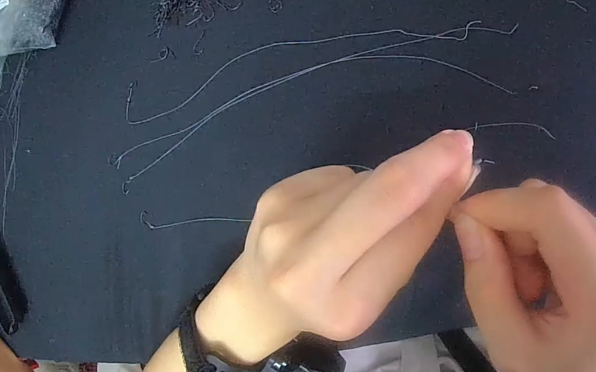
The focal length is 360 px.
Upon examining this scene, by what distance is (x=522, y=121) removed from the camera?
0.643 feet

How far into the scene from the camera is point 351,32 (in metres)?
0.22

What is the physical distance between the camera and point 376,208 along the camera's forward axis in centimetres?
9.4

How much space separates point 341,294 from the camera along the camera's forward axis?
0.324 ft

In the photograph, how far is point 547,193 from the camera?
83 mm

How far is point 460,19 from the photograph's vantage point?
0.21m

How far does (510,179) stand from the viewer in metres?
0.20
